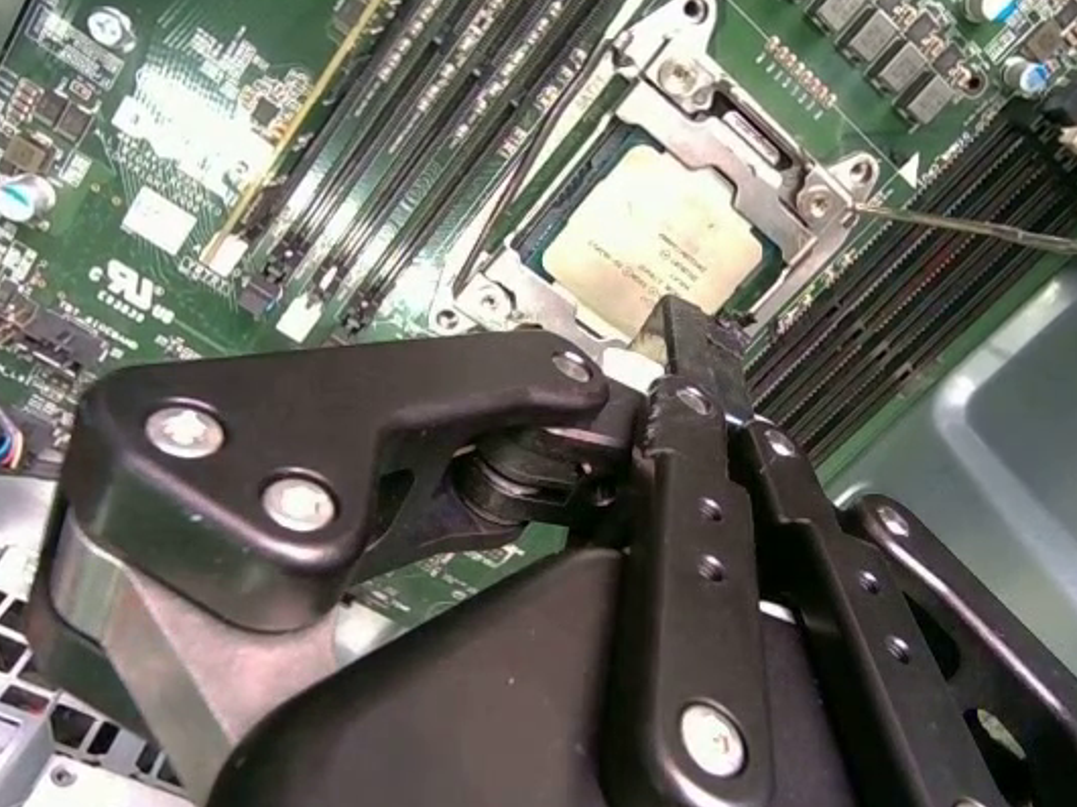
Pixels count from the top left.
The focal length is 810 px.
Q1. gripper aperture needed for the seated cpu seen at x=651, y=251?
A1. 5.1 centimeters

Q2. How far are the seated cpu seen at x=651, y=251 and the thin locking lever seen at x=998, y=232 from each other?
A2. 7.9 centimeters

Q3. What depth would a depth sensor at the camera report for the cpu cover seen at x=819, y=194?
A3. 19.2 centimeters

